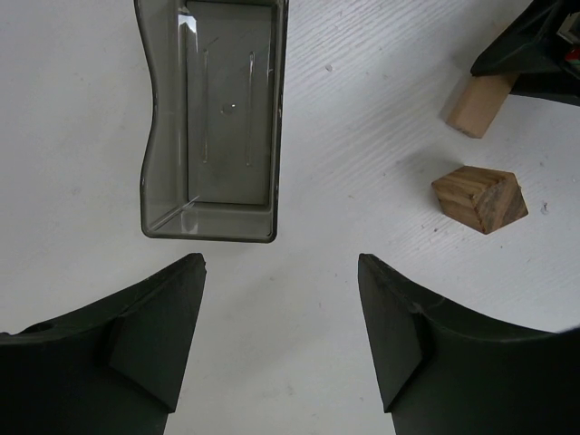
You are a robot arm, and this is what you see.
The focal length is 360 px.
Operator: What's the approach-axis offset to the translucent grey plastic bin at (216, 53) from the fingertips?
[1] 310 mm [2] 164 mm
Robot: 2
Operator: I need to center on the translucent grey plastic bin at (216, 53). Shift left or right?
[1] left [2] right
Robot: 1
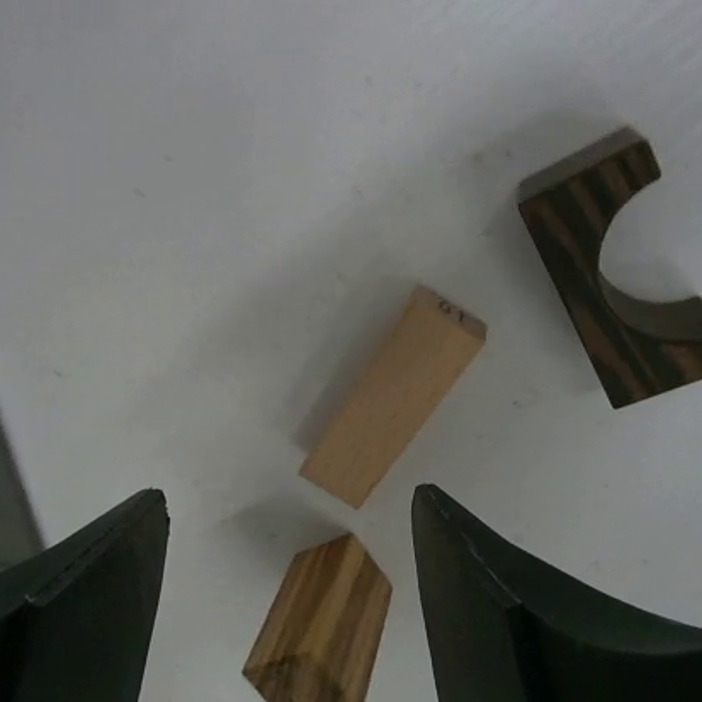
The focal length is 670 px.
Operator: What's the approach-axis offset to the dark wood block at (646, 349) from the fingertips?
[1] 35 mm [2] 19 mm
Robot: 1
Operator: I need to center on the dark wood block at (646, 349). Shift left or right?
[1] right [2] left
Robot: 1
